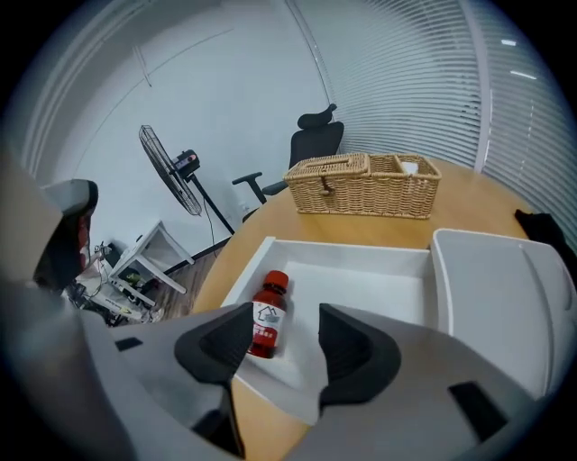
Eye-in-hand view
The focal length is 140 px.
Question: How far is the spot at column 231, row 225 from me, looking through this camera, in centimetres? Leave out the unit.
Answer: 157.2

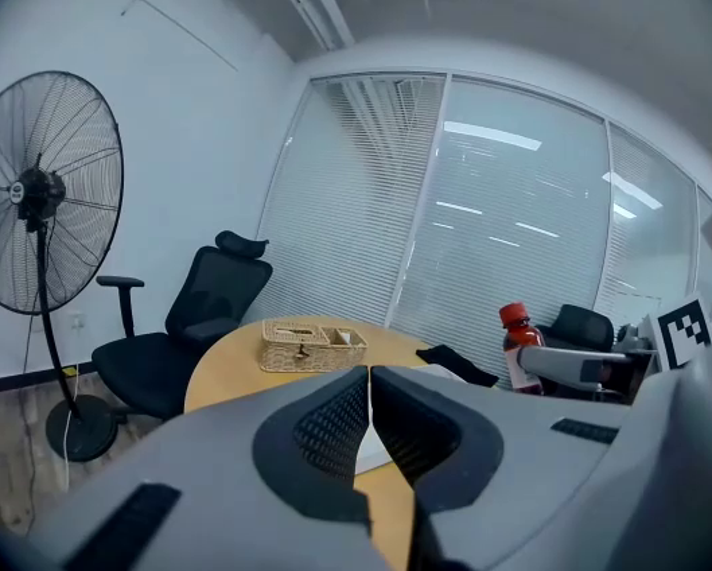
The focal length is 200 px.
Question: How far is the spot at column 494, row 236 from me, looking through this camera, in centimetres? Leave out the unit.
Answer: 85.3

